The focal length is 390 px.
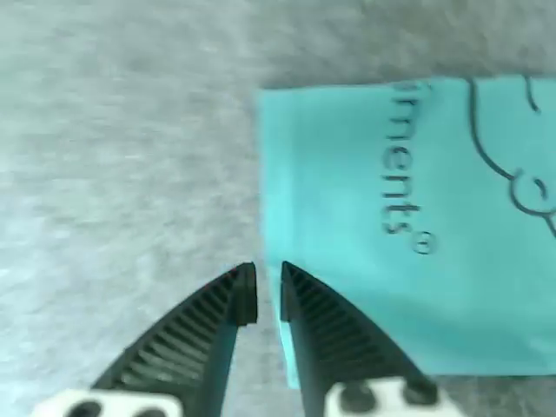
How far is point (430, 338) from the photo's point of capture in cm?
20.9

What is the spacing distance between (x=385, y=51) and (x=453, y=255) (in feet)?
0.35

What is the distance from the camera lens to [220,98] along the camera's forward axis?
19.2 cm

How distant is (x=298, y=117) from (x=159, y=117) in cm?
6.9

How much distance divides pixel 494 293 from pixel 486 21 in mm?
133

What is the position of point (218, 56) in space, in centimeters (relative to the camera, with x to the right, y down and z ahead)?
(-2.8, -7.3, 18.8)

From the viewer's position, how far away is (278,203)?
0.20m

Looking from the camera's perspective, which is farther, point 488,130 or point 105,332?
point 105,332

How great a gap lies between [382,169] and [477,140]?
0.05m

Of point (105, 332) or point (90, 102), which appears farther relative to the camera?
point (105, 332)

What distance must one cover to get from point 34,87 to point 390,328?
0.722 feet

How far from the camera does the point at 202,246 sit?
8.20 inches

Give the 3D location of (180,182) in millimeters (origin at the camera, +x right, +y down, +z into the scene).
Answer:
(-50, -14, 202)

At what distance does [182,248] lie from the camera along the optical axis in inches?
8.25

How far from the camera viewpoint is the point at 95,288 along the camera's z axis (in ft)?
0.71

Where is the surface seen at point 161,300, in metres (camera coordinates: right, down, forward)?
(-0.063, 0.050, 0.216)

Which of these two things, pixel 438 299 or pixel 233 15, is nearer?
pixel 233 15

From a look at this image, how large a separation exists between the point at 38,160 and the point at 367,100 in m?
0.17

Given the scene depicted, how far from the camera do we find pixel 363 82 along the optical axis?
18.7cm

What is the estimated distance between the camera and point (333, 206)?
199 mm

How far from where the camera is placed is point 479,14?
0.18m
